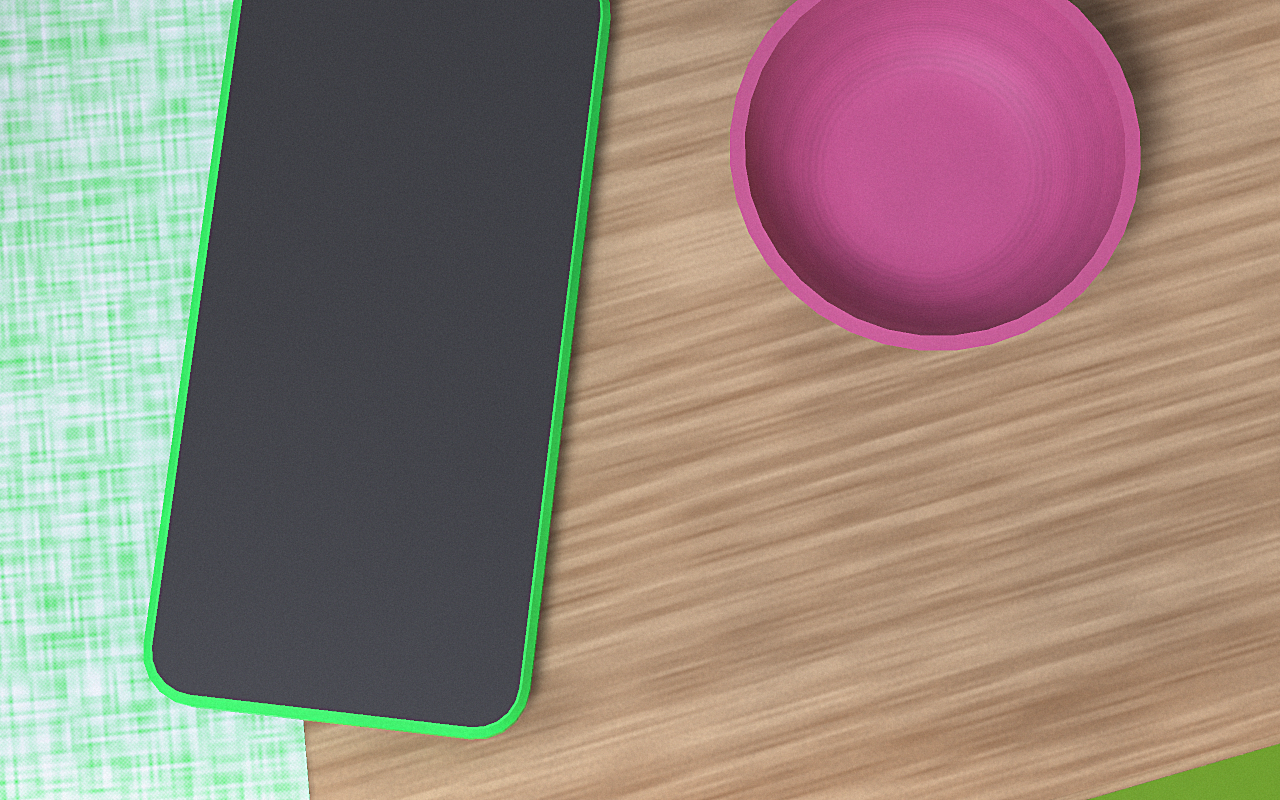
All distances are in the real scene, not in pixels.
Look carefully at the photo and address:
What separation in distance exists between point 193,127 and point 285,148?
22 mm

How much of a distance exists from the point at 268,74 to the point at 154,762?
139 mm

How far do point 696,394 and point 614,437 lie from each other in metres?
0.019

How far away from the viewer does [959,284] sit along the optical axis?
25.97 inches

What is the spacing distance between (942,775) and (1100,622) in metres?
0.044

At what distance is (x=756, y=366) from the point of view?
2.174ft

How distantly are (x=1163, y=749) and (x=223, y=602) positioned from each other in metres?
0.187

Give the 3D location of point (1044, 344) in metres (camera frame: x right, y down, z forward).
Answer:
(0.082, -0.011, 0.663)

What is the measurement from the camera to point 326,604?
2.118 feet

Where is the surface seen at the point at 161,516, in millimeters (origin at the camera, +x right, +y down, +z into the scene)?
(-94, 23, 650)

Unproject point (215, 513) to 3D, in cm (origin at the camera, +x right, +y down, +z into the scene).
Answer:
(-8.4, 2.2, 64.8)

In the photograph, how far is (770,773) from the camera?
2.130 ft

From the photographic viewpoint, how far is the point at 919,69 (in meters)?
0.668

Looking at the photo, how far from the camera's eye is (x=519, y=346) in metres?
0.654

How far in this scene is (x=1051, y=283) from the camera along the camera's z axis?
2.127ft

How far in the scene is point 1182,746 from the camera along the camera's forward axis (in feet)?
2.134

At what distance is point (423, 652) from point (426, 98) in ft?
0.366

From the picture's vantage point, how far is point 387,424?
65.1 centimetres
